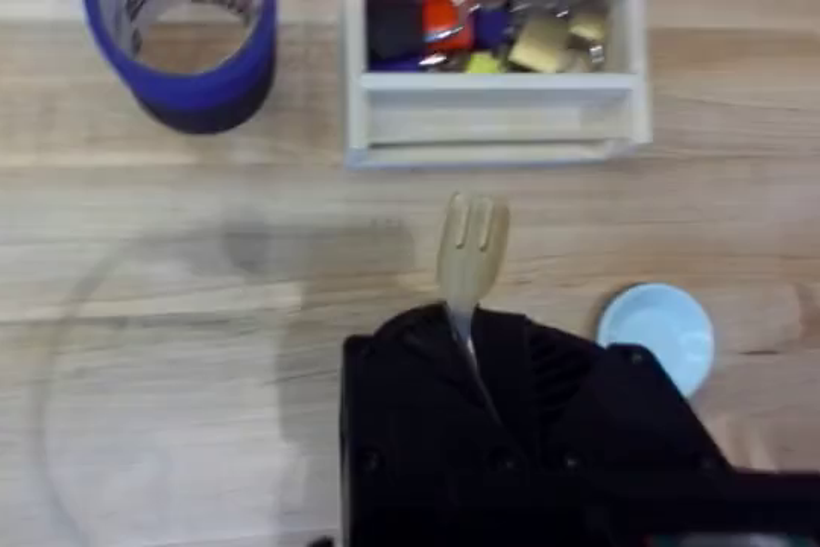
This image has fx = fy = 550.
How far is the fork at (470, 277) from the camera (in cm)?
18.3
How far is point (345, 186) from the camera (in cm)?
35.4
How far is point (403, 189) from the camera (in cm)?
35.8
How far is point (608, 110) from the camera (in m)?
0.36
